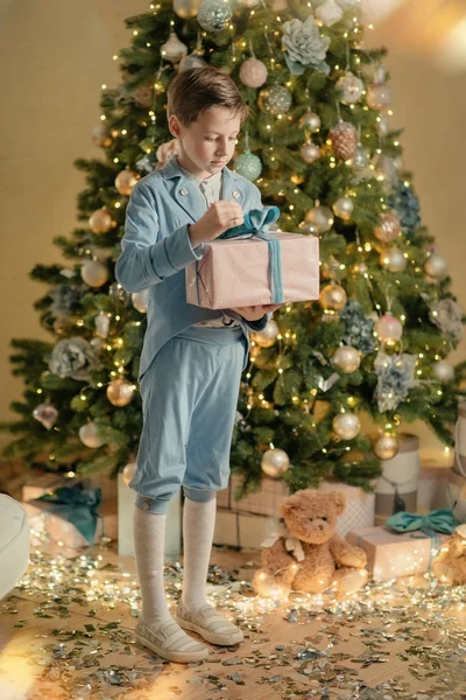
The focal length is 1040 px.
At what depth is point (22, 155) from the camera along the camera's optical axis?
4605 millimetres

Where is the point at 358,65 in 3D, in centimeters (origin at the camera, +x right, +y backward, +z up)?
(42, -348, 95)

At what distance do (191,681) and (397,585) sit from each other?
36.1 inches

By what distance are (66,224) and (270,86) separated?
63.4 inches

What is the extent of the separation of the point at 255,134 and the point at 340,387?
0.87m

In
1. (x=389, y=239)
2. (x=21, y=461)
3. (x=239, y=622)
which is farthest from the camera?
(x=21, y=461)

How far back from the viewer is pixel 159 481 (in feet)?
8.45

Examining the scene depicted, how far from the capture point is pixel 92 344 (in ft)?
11.4

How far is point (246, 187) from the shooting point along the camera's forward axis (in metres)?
2.62

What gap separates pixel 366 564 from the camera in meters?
3.21

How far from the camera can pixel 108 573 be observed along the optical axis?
3.31m

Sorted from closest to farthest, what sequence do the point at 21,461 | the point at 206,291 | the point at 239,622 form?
the point at 206,291 → the point at 239,622 → the point at 21,461

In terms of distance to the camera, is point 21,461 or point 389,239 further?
point 21,461

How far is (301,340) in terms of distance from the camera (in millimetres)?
3367

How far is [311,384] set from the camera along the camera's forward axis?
335cm

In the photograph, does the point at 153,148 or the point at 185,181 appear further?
the point at 153,148

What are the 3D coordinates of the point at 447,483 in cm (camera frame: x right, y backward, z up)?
(79, -380, -49)

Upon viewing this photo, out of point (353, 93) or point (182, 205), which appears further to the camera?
point (353, 93)

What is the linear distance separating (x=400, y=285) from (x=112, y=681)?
173 cm

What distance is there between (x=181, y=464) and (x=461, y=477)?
1.41m

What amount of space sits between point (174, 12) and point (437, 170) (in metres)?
1.62

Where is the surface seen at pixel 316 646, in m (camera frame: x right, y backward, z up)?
(0.22, -2.72, -0.78)

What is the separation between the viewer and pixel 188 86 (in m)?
2.42
